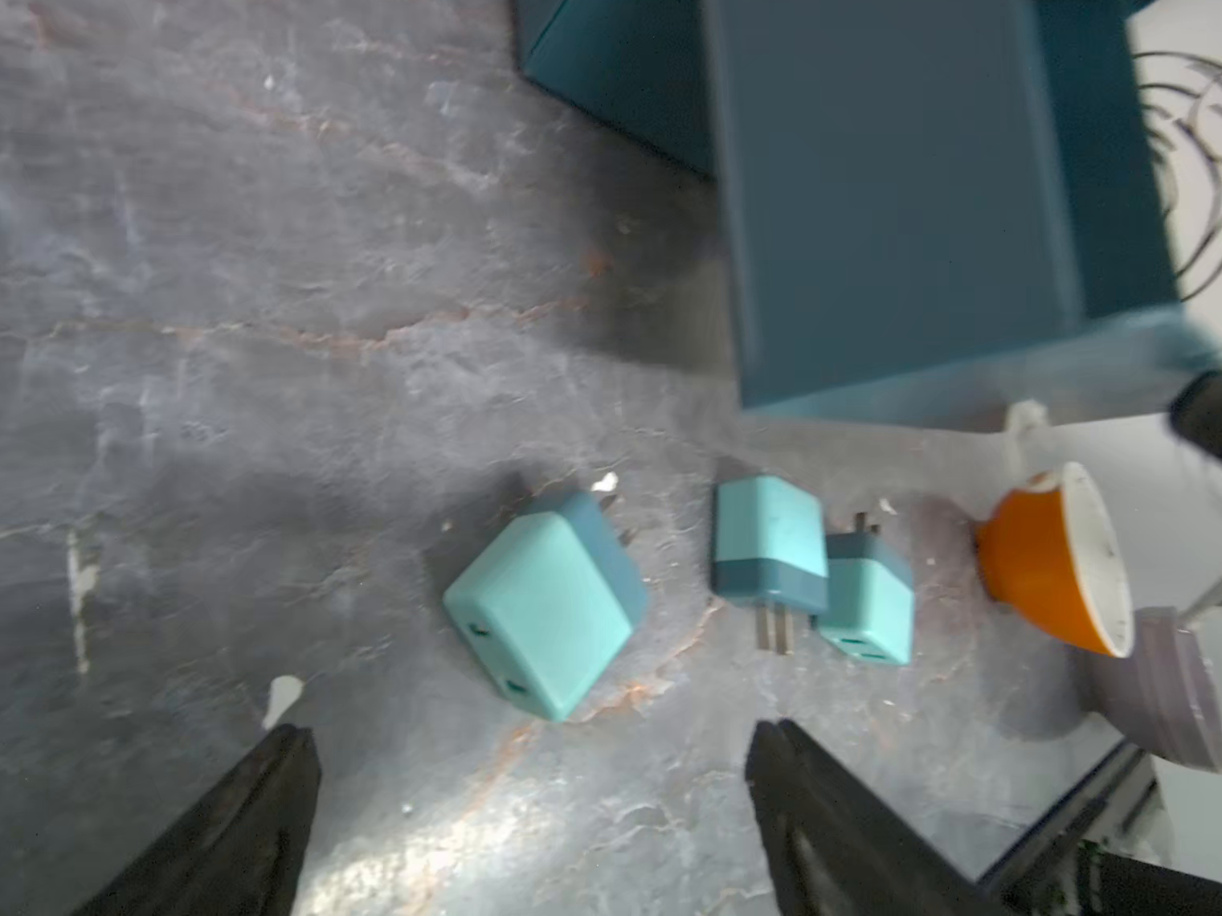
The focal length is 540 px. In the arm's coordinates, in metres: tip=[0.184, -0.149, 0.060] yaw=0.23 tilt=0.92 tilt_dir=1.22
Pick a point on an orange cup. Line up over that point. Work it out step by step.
Orange cup: pixel (1048, 556)
Where the gripper would land: (406, 697)
Error right in the image ~ 0.399 m
Error up in the image ~ 0.044 m
Image right, in the arm's axes = (cos(yaw), sin(yaw)) = (cos(0.23), sin(0.23)) = (0.974, 0.228)
Image up, in the arm's axes = (-sin(yaw), cos(yaw)) = (-0.228, 0.974)
Move = error right * image right + error up * image up = 0.399 * (0.974, 0.228) + 0.044 * (-0.228, 0.974) = (0.379, 0.134) m
Target = tip + move = (0.184, -0.149) + (0.379, 0.134) = (0.563, -0.015) m
Length of the move = sqrt(0.379**2 + 0.134**2) = 0.402 m
Lined up before moving (within 0.02 m)? 0.402 >= 0.02, so no
